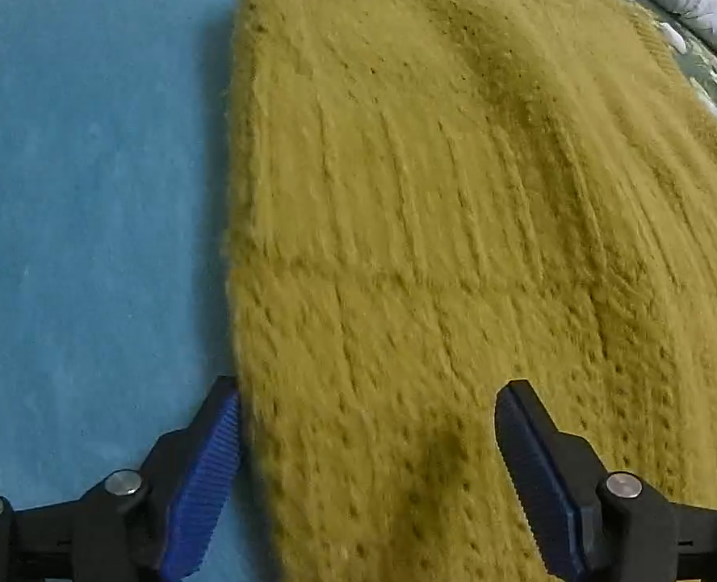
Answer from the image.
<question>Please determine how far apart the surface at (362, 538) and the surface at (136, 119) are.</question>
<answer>About 0.150 meters</answer>
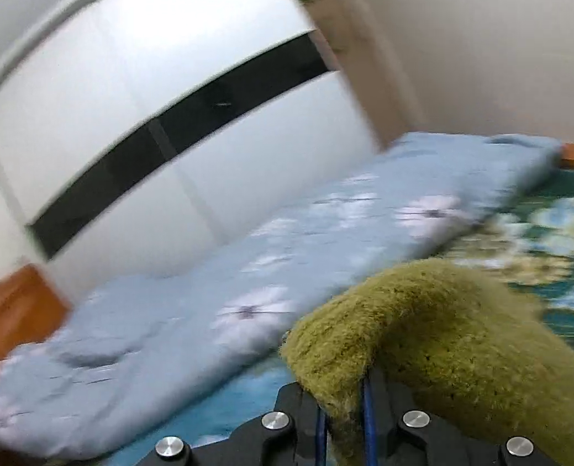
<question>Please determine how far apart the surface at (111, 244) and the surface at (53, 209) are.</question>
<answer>About 0.475 meters</answer>
